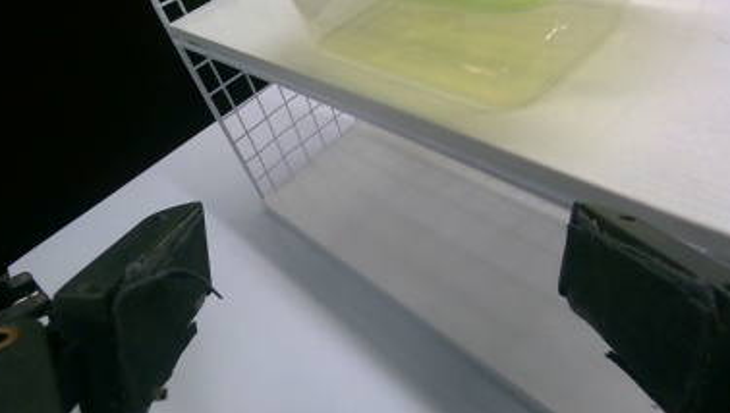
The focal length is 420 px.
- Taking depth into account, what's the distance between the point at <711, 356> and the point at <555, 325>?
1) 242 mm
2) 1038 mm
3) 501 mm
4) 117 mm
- 1
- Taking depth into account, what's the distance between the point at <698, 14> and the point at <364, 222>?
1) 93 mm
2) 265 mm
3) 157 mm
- 2
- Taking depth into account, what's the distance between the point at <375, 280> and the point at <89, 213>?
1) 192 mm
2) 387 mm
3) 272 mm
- 2
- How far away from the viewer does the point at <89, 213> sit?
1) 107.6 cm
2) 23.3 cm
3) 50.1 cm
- 3
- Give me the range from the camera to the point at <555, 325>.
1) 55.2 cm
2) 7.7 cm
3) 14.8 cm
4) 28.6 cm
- 4
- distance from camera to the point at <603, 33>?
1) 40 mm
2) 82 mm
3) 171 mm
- 3
